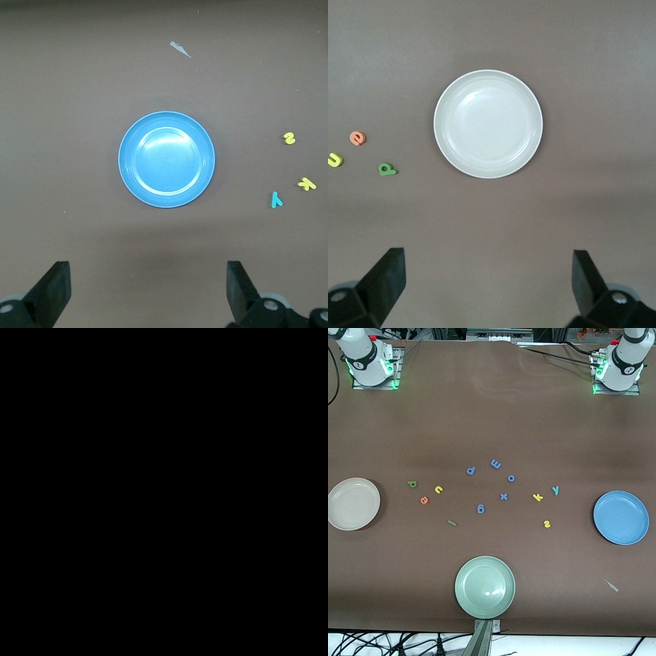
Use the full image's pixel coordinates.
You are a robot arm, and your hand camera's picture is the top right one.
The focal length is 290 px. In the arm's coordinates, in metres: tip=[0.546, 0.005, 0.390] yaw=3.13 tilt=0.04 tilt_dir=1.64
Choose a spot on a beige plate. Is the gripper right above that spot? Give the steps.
Beige plate: at (488, 122)
Spot straight below the gripper: (501, 151)
Offset right in the image ≈ -0.023 m
Offset up in the image ≈ 0.057 m
Image right, in the arm's axes = (cos(yaw), sin(yaw)) = (cos(3.13), sin(3.13)) = (-1.000, 0.012)
Image up, in the arm's axes = (-sin(yaw), cos(yaw)) = (-0.012, -1.000)
Move = offset right × image right + offset up × image up = -0.023 × (-1.000, 0.012) + 0.057 × (-0.012, -1.000) = (0.022, -0.057) m
Goal = tip + move = (0.546, 0.005) + (0.022, -0.057) = (0.568, -0.052) m
Length of the move = √(0.022² + (-0.057)²) = 0.061 m
Lined up (within 0.02 m)? 0.061 ≥ 0.02, so no
